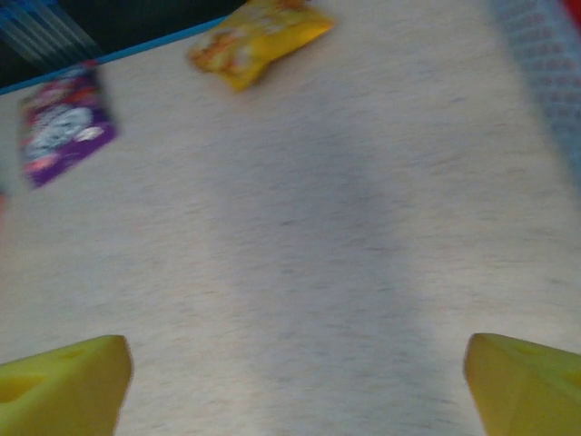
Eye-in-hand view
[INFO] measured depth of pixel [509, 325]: 9.2 inches
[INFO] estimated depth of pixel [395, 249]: 10.9 inches
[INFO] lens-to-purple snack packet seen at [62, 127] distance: 17.7 inches
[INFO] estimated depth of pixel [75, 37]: 20.5 inches
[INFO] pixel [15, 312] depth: 15.5 inches
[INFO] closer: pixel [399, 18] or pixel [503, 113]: pixel [503, 113]
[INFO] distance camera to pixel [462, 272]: 10.0 inches
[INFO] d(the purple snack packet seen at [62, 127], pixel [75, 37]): 6.7 inches
